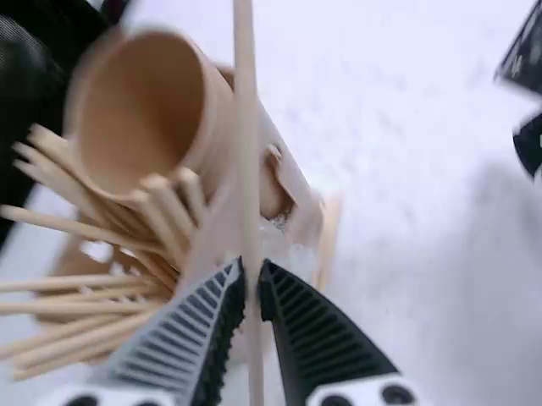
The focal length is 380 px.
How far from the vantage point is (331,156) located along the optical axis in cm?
31.4

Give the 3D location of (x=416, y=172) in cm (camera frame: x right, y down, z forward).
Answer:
(11.6, -2.0, 29.1)

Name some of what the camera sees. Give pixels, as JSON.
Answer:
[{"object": "single chopstick", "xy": [246, 127]}]

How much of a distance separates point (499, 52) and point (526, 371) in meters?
0.223

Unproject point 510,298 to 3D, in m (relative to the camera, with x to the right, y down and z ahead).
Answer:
(0.164, 0.066, 0.255)

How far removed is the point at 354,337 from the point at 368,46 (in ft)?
0.944

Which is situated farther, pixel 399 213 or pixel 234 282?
pixel 399 213

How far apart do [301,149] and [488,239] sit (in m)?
0.153

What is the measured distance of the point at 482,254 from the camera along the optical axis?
0.267 metres

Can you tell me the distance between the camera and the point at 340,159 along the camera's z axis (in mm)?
312

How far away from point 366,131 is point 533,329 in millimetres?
177

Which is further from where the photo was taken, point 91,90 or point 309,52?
point 309,52

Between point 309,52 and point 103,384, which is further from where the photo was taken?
point 309,52

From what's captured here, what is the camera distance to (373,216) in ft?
0.967

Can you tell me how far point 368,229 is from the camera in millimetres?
294

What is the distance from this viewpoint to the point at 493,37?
29.1 centimetres

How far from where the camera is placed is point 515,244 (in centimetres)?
26.2

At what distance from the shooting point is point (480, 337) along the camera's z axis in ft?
0.836
